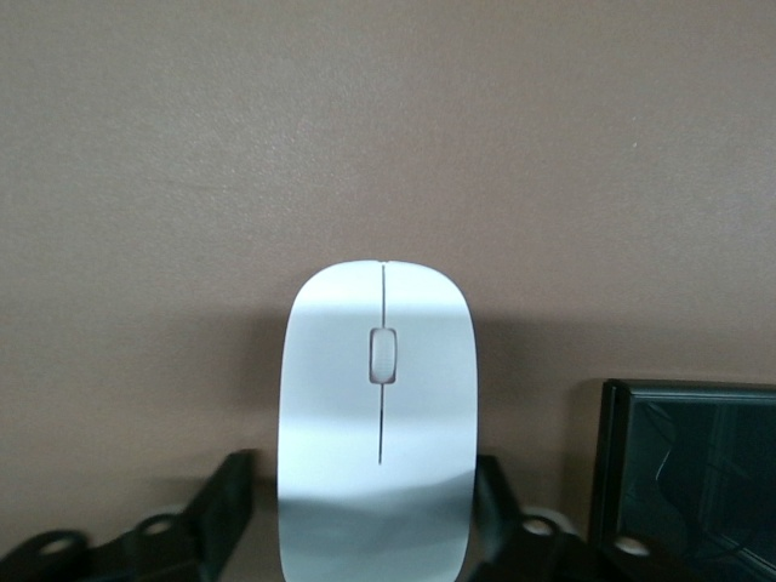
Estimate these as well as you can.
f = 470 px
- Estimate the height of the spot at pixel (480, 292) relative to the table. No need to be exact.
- approx. 0 mm
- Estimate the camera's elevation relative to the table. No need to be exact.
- approx. 152 mm
